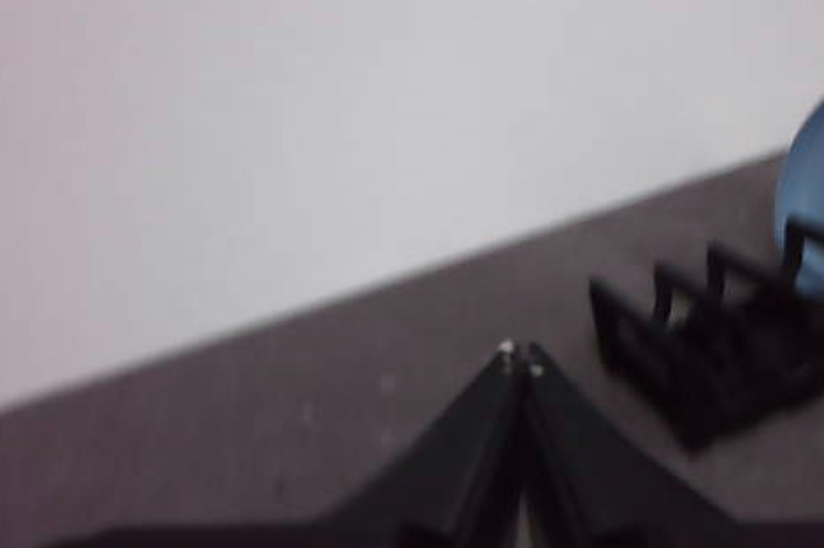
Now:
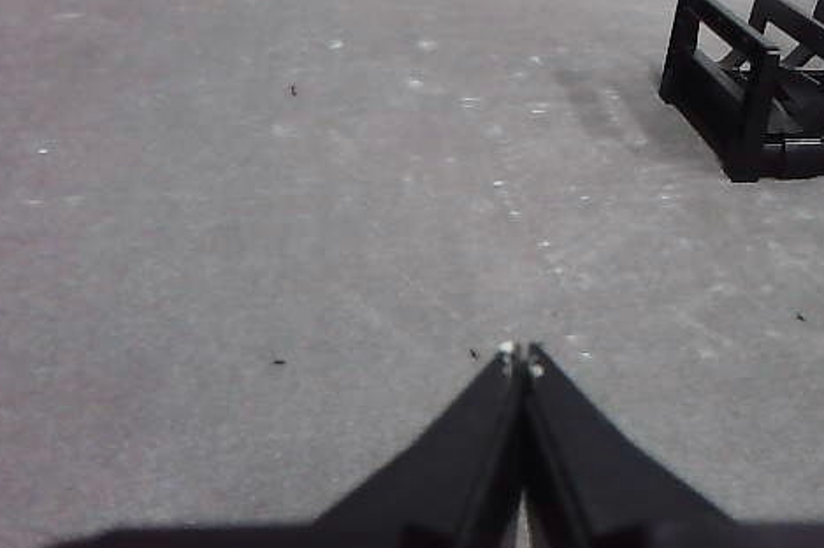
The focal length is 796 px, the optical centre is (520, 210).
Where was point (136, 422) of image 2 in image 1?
out of view
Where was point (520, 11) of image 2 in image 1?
[463, 308]
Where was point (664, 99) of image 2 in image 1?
[609, 368]
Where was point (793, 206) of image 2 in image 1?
[749, 467]
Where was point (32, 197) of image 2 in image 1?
out of view
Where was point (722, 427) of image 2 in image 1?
out of view
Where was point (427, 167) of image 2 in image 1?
hidden
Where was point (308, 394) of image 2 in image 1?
out of view
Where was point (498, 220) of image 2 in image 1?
out of view
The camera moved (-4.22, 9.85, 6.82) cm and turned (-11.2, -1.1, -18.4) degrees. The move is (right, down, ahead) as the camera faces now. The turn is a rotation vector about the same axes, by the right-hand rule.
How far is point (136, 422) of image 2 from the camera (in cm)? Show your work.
Same point in image 1: out of view, so can't triangulate
Depth ~ 27.0 cm
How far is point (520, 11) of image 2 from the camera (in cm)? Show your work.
Same point in image 1: (463, 308)
Lens distortion: small
With the camera's turn undone = (463, 308) rotated by (11.2, 1.1, 18.4) degrees = (475, 134)
Disparity in y = 134 - 11 = 123 px
Pixels from centre = 134 - 210 = -76 px
Depth = (focal length * move down - pixels from centre * move ahead) / disparity = (796 * 9.85 - (-76) * 6.82) / 123 = (7840.6 - (-518.32)) / 123 = 8358.92 / 123 = 68.0 cm
